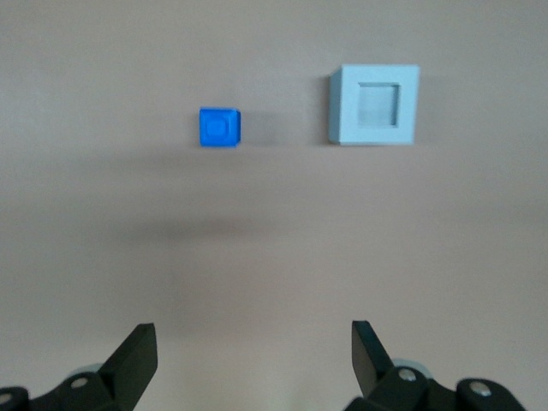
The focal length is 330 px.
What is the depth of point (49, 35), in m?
0.427
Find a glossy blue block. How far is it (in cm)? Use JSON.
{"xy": [372, 98], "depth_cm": 39.3}
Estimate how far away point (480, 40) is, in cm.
44.1
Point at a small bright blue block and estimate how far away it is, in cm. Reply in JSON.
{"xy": [219, 123], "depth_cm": 38.4}
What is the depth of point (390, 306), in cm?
52.5
